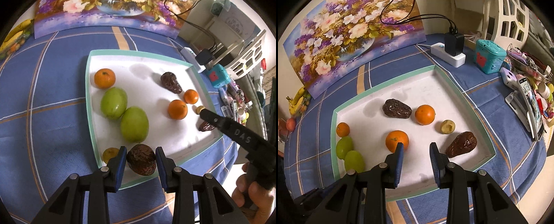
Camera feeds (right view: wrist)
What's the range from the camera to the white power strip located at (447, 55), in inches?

10.0 in.

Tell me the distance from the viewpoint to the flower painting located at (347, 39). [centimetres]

Somewhere near 24.6 cm.

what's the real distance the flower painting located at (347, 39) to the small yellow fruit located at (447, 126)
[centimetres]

Looks like 44.0 cm.

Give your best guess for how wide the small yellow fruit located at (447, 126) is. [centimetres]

Approximately 2.5 cm.

